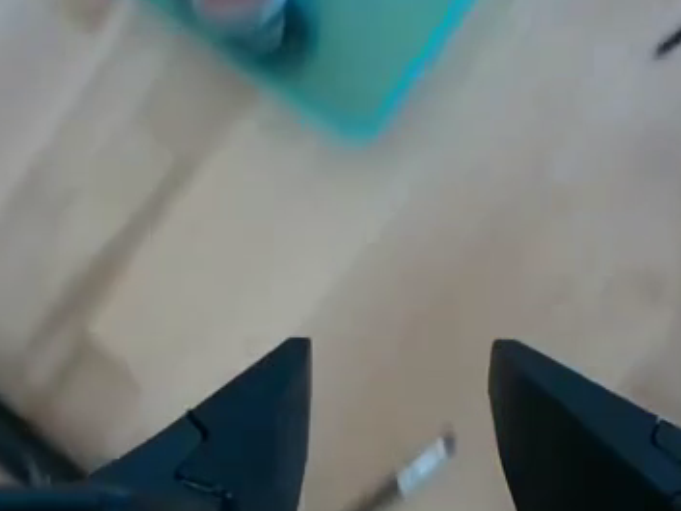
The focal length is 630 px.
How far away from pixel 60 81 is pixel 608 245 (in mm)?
302

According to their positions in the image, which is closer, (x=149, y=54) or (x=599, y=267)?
(x=599, y=267)

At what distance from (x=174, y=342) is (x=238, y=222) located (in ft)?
0.237

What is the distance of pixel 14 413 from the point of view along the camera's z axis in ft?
1.113

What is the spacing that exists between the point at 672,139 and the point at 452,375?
0.159 metres

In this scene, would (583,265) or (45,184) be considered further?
(45,184)

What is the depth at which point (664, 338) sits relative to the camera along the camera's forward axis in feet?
1.003

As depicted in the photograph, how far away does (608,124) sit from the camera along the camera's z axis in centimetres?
31.0

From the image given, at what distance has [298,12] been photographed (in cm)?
32.7

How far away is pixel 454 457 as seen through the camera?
316mm

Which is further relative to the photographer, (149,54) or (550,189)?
(149,54)

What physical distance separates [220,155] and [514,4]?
169 millimetres

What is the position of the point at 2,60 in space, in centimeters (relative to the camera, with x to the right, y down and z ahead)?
(-18.7, -10.8, 34.5)

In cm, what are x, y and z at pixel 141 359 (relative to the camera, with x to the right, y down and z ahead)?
(-10.6, 5.6, 33.4)

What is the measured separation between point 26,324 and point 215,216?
0.398 ft

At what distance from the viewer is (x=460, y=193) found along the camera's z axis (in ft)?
1.041

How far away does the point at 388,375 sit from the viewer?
1.049 feet

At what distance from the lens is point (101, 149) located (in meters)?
0.338

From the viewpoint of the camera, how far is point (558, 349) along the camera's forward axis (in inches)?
12.26

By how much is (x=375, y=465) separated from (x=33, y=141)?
25.4 centimetres

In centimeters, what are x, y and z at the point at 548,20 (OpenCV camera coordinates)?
(10.5, -11.9, 31.3)
